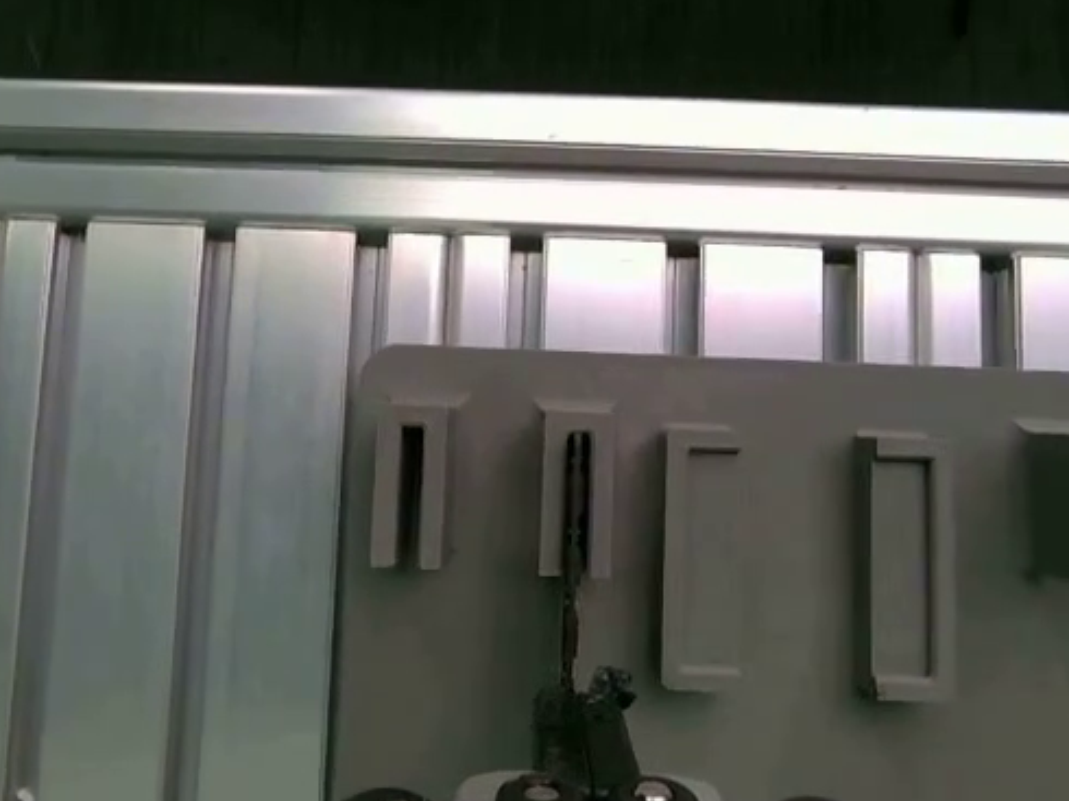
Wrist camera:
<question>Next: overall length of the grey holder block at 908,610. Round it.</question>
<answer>6 cm or so.</answer>
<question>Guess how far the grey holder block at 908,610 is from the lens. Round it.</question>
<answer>Roughly 19 cm from the viewpoint.</answer>
